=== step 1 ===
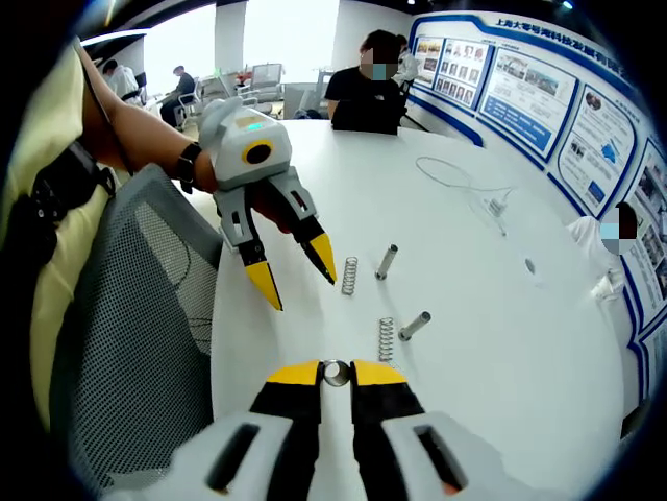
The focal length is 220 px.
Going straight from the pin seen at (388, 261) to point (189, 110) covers 176 in.
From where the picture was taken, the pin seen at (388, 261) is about 10 in away.
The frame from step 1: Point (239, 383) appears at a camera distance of 7 in.
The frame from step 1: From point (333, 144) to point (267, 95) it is 104 in.
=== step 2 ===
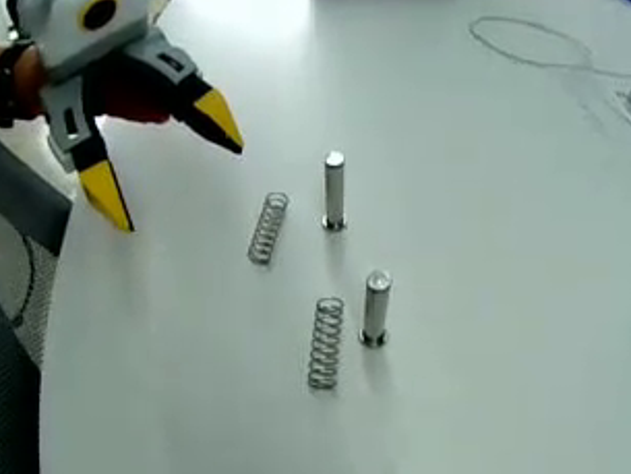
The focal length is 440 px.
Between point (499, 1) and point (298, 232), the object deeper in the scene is point (499, 1).
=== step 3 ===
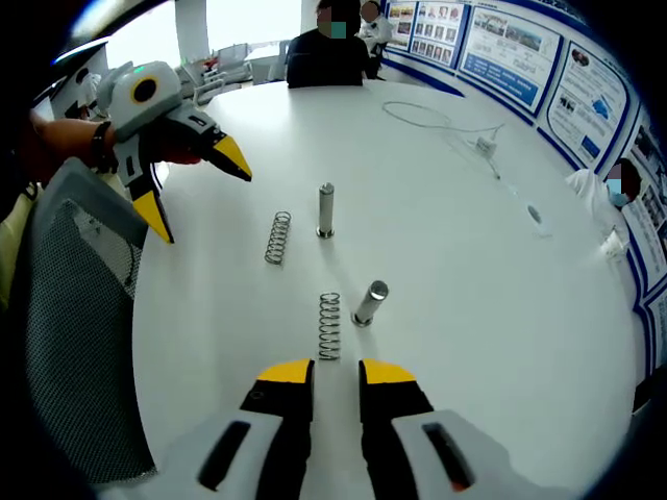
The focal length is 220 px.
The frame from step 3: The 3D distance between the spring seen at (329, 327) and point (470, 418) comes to 6 in.
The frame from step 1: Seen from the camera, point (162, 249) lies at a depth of 8 in.
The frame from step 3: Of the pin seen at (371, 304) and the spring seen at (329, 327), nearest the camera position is the pin.
